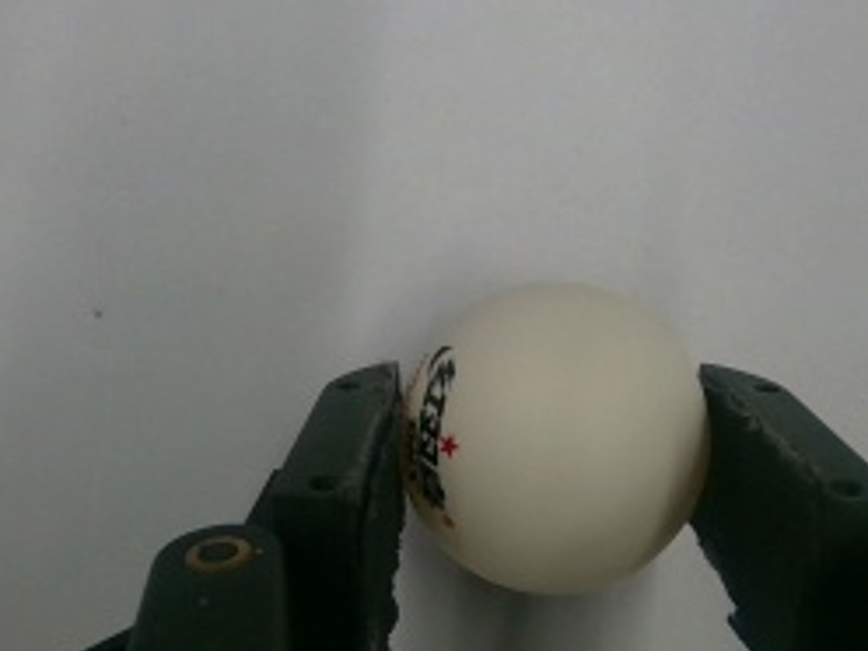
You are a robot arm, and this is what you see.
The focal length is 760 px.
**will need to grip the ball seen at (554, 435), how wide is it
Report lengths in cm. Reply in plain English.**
To fit around the ball seen at (554, 435), the fingers should spread 3.3 cm.

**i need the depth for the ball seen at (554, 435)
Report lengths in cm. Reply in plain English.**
The estimated depth of the ball seen at (554, 435) from the camera is 7.5 cm.

